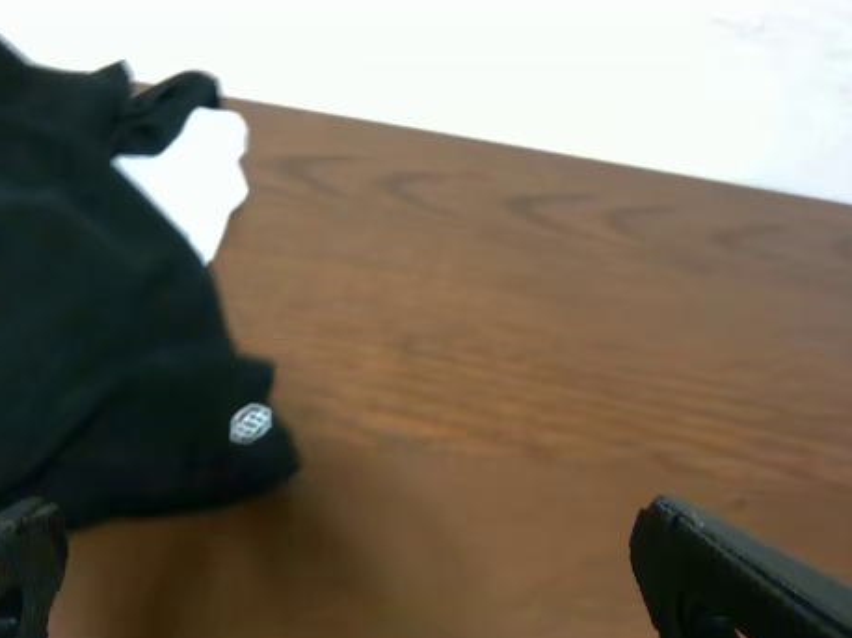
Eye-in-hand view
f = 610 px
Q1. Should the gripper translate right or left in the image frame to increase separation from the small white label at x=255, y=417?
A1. right

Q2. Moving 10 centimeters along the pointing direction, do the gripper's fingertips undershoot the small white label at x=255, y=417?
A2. yes

